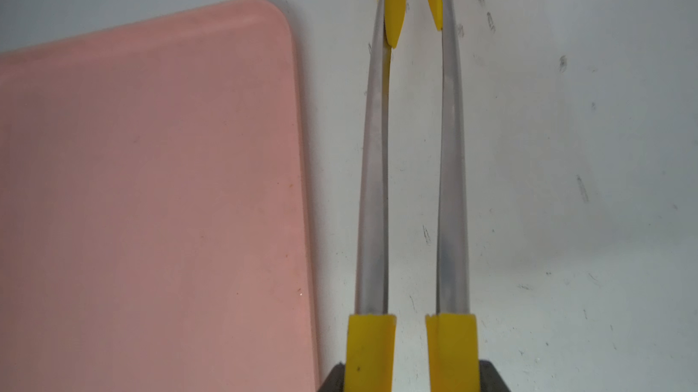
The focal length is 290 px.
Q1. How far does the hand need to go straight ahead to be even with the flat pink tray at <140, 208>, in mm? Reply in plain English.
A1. 120mm or so.

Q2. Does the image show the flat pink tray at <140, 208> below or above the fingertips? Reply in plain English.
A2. The flat pink tray at <140, 208> appears above the fingertips in the image.

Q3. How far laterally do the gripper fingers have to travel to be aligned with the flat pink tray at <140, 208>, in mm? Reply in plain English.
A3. From here, 183mm to the left.

